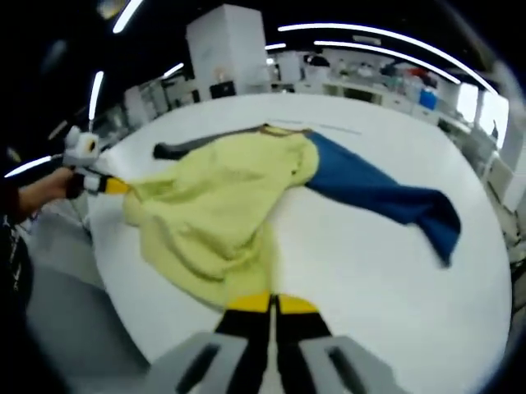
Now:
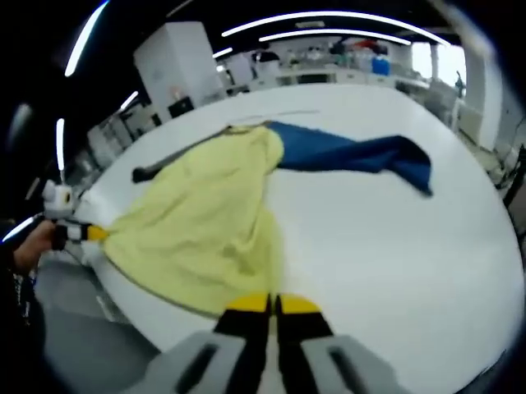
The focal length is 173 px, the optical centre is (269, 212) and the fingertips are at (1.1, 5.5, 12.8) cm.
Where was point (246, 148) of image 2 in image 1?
[279, 154]
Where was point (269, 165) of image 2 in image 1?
[296, 179]
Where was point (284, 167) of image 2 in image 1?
[310, 187]
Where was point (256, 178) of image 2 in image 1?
[277, 188]
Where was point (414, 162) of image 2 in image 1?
[444, 226]
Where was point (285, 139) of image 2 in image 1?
[322, 157]
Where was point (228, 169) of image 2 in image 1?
[253, 170]
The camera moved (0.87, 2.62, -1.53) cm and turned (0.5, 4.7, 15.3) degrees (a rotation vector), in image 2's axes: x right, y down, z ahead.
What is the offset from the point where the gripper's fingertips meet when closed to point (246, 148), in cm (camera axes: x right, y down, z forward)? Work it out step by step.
In image 1: (279, 154)
Lens distortion: small
Corrected for the turn = (279, 154) rotated by (-0.5, -4.7, -15.3) degrees = (250, 157)
Shift in y = 157 - 148 = 9 px, too small to triangulate
Depth by eye ≈ 29.0 cm
Right of the camera ≈ -4.0 cm
Down from the camera ≈ -11.2 cm
Offset = (right, down, depth) - fingertips = (-4.0, -11.2, 29.0) - (1.1, 5.5, 12.8) = (-5.1, -16.7, 16.2) cm
Between the fingers? no
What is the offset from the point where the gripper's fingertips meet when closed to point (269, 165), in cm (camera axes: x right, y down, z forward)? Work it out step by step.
In image 1: (296, 179)
Lens distortion: too large to triangulate
Depth by eye ≈ 24.8 cm
Right of the camera ≈ -0.1 cm
Down from the camera ≈ -6.9 cm
Offset = (right, down, depth) - fingertips = (-0.1, -6.9, 24.8) - (1.1, 5.5, 12.8) = (-1.2, -12.4, 12.0) cm
Between the fingers? no
